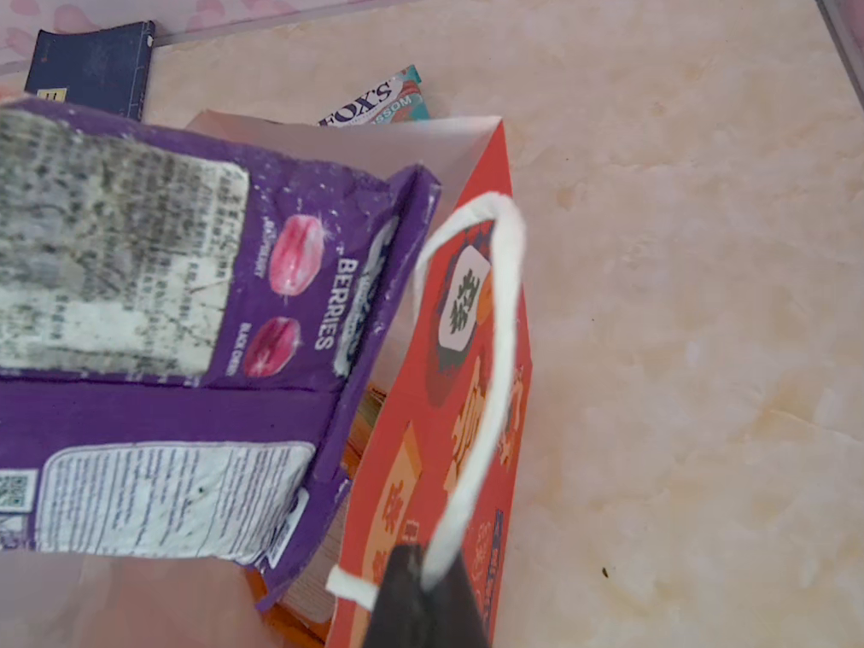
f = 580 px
**How far is it from the fingertips to the barcode at (x=0, y=491)?**
It measures 0.092 metres.

**depth of the purple snack packet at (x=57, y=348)**
That's 0.115 metres.

**Quick one: lateral offset from the jaws to the purple snack packet?**
Close to 0.071 metres left.

